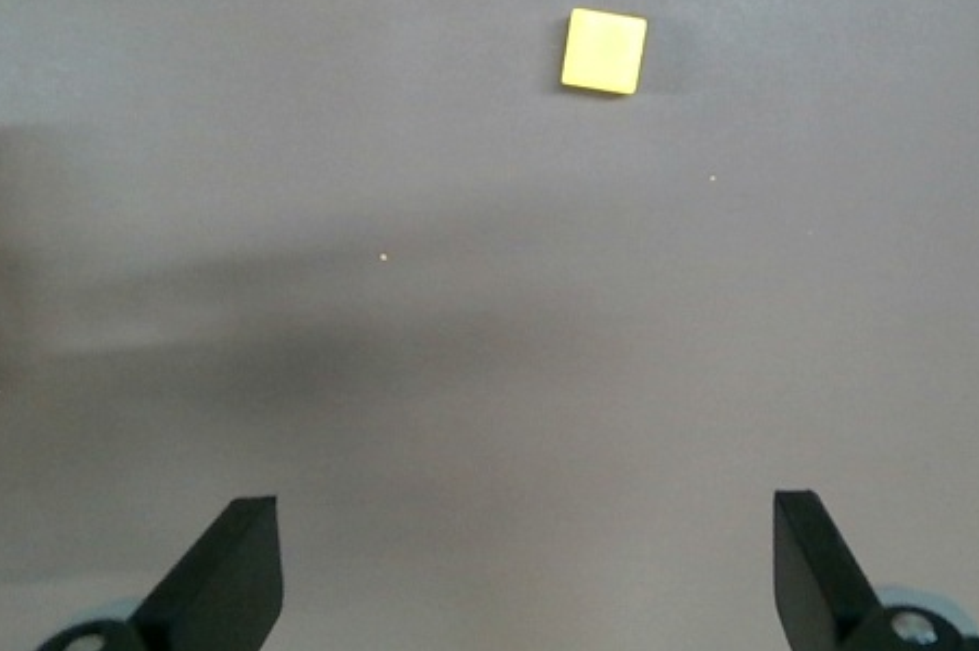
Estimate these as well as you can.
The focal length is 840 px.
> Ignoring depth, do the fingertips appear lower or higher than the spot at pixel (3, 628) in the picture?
Higher
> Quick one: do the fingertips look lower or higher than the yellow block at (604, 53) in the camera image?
Lower
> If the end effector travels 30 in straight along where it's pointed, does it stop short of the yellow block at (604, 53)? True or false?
False
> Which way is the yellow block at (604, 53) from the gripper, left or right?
Right
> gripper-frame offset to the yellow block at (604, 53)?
Right by 1.1 in, then up by 4.4 in, then forward by 15.5 in
